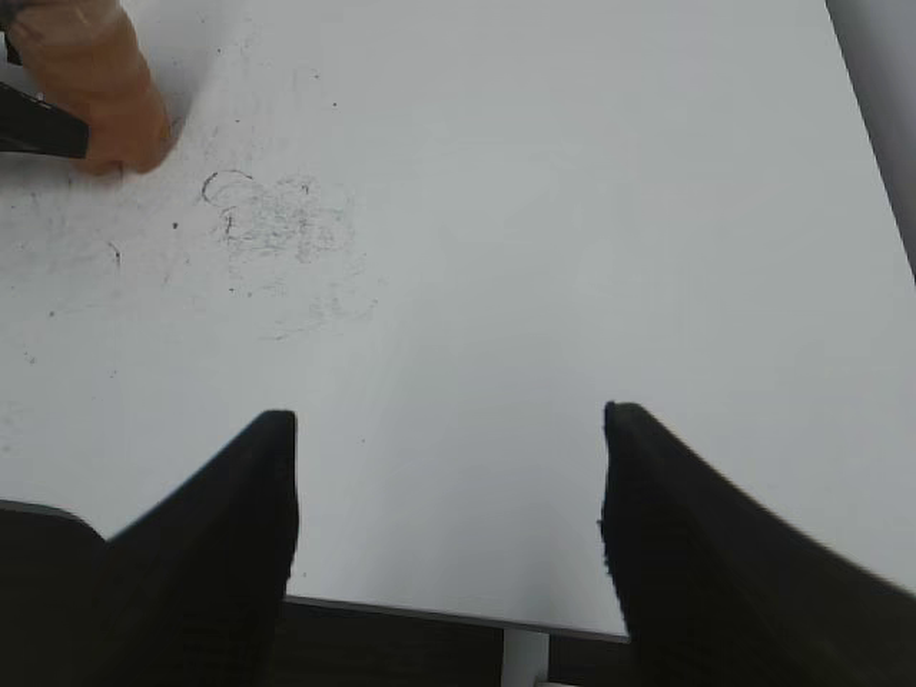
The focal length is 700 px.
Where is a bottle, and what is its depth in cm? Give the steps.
Pixel: (78, 46)
Edge pixels: (54, 103), (142, 56)
Size in pixels = sqrt((142 - 54)**2 + (103 - 56)**2) = 100 px
Actual size ~ 5.0 cm
Depth = focal length * actual size / size in pixels = 700 * 5.0 / 100 = 35.0 cm
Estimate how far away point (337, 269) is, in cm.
38.9
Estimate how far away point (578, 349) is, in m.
0.376
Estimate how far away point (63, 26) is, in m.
0.328
